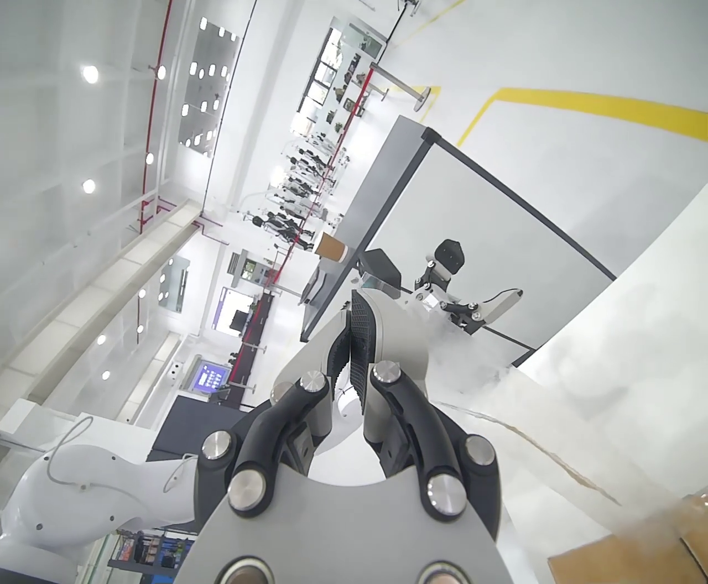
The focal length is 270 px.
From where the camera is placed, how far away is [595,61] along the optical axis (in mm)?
1207

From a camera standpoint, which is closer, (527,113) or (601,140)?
(601,140)

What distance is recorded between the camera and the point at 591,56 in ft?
4.079

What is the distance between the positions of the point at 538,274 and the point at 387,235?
1.550ft

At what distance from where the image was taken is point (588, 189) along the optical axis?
108.1cm

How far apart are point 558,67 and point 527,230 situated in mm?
1590

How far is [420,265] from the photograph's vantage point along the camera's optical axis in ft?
2.467

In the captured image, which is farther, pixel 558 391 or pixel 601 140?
pixel 601 140

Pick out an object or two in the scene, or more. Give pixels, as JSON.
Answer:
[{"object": "translucent tape strip", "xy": [513, 410]}]

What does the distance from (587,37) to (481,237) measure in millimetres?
1732

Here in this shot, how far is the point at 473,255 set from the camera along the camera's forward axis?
0.737 meters

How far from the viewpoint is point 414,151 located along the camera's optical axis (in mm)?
588

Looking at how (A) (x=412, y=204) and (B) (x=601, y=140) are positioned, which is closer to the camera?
(A) (x=412, y=204)

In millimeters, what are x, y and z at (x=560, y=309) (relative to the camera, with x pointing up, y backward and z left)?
(-44, -861, -697)

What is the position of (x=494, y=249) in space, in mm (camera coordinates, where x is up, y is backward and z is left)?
(127, -723, -400)

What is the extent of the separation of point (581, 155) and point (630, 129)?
19.7cm

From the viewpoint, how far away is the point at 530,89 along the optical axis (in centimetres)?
158.7

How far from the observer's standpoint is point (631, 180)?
3.061ft
